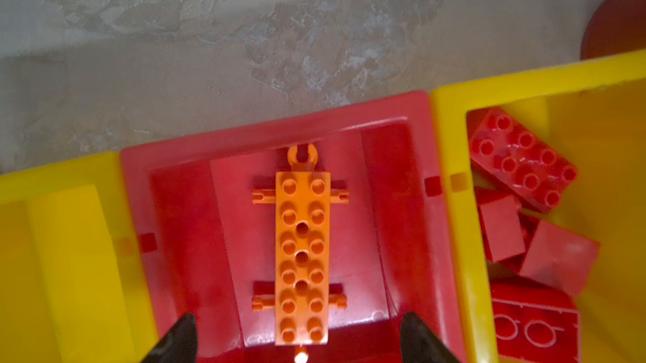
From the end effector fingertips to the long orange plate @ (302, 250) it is 7.3 cm.
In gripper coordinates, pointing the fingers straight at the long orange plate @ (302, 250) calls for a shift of 0.4 cm to the right and 3.1 cm down.
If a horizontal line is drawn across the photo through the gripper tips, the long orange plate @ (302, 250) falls above it.
